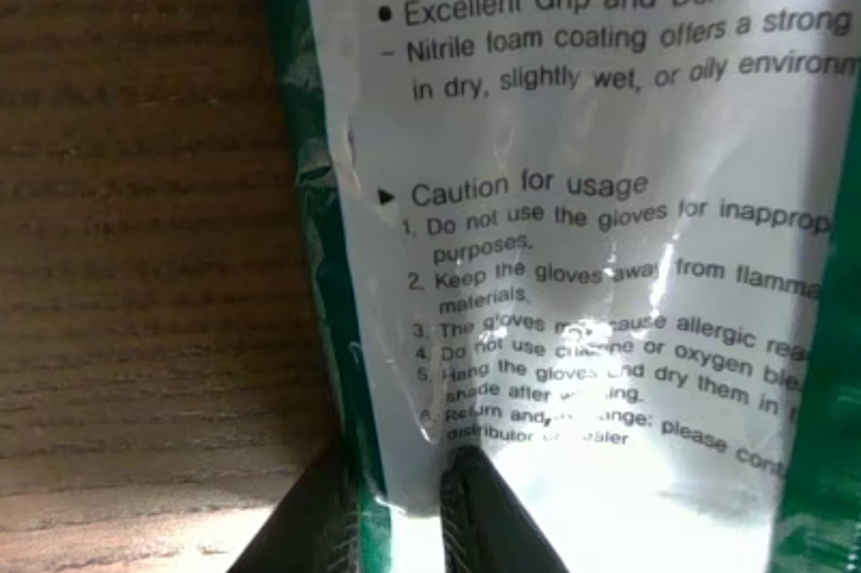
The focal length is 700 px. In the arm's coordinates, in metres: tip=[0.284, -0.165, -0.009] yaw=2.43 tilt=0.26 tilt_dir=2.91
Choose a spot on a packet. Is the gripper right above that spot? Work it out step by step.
Packet: pixel (570, 18)
Spot straight below the gripper: (389, 483)
Offset right in the image ≈ 0.019 m
Offset up in the image ≈ 0.061 m
Image right, in the arm's axes = (cos(yaw), sin(yaw)) = (cos(2.43), sin(2.43)) = (-0.757, 0.653)
Image up, in the arm's axes = (-sin(yaw), cos(yaw)) = (-0.653, -0.757)
Move = offset right × image right + offset up × image up = 0.019 × (-0.757, 0.653) + 0.061 × (-0.653, -0.757) = (-0.054, -0.034) m
New position = tip + move = (0.284, -0.165) + (-0.054, -0.034) = (0.230, -0.199) m
Length of the move = √((-0.054)² + (-0.034)²) = 0.064 m
Lined up (within 0.02 m)? 0.064 ≥ 0.02, so no
